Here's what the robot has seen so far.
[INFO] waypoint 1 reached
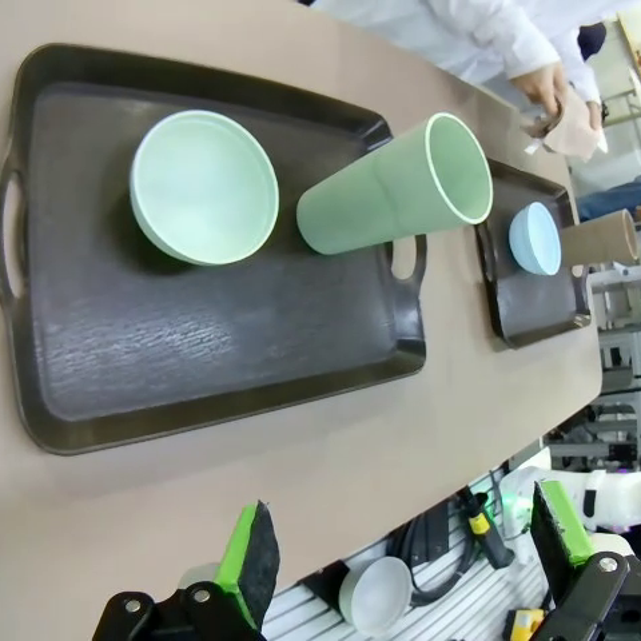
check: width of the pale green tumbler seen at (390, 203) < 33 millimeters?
No

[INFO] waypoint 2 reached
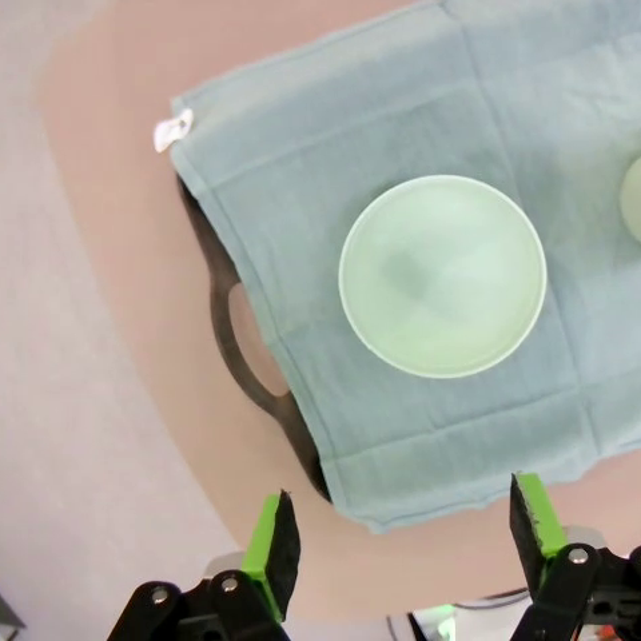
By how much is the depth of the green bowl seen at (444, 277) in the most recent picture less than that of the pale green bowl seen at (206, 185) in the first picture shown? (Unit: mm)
52 millimeters

